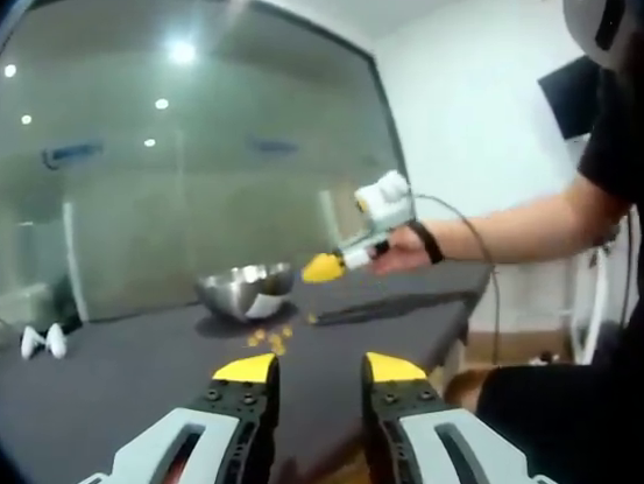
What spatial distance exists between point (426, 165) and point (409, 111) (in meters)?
0.425

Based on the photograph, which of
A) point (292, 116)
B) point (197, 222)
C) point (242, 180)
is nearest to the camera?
point (197, 222)

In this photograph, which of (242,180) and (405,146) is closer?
(242,180)

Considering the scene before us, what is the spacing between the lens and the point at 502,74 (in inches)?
38.86

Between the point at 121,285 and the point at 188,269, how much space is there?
0.239 m

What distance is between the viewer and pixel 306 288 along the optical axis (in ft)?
2.186

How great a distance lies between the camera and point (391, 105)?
1618 mm

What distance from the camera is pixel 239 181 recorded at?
863 millimetres

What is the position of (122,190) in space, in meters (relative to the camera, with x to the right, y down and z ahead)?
(-0.621, -0.157, 0.572)

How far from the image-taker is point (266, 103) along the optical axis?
94.8 centimetres

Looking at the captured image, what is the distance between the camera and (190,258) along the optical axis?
72.8 cm

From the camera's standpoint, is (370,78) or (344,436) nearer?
(344,436)

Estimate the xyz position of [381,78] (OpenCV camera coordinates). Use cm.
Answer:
(47.4, -129.4, 161.3)

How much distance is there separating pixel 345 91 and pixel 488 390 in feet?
5.159

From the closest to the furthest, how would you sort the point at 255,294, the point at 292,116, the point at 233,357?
the point at 233,357 → the point at 255,294 → the point at 292,116

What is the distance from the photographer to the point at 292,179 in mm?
1030

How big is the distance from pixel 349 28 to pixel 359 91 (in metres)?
0.733

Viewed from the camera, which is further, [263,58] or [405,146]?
[405,146]

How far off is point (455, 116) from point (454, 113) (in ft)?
0.061

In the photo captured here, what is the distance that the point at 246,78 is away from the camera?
877 millimetres

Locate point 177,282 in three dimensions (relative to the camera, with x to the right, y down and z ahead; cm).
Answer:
(-46.5, 13.3, 69.2)

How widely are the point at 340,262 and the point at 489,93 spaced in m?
1.633

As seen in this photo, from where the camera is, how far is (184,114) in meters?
0.707
